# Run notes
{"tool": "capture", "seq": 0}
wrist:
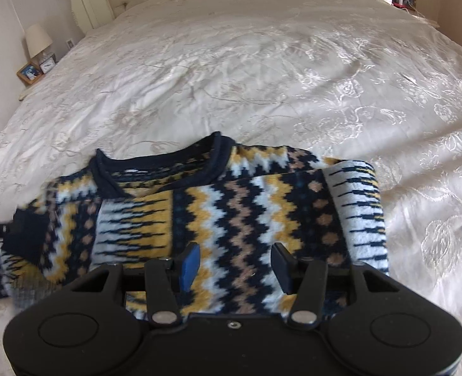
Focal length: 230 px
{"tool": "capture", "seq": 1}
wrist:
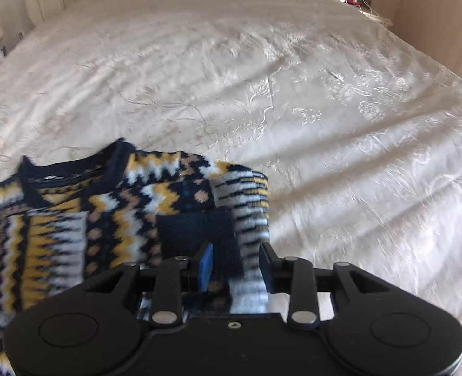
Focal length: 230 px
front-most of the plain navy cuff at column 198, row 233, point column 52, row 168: plain navy cuff at column 198, row 233
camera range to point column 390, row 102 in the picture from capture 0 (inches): 11.3
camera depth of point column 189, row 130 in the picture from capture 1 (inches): 11.5
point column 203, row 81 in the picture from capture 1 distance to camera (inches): 14.2
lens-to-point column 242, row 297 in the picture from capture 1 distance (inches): 6.5
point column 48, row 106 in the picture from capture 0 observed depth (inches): 21.1
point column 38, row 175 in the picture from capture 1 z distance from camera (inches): 9.7
